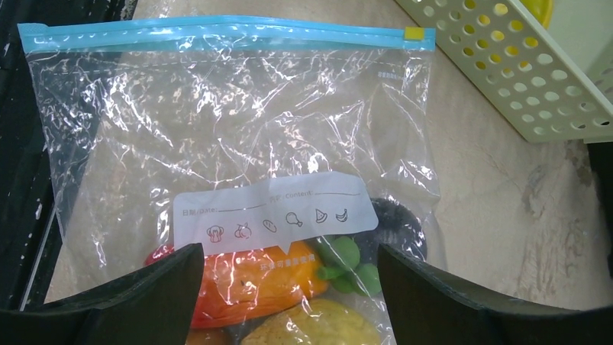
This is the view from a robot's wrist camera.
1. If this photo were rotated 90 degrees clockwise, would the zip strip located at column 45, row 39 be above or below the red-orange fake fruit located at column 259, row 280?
above
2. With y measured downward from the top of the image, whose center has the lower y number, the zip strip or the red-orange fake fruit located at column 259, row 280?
the zip strip
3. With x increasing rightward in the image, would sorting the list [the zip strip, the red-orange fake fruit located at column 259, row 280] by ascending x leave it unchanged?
yes
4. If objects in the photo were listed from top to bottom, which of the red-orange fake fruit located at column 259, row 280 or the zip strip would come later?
the red-orange fake fruit
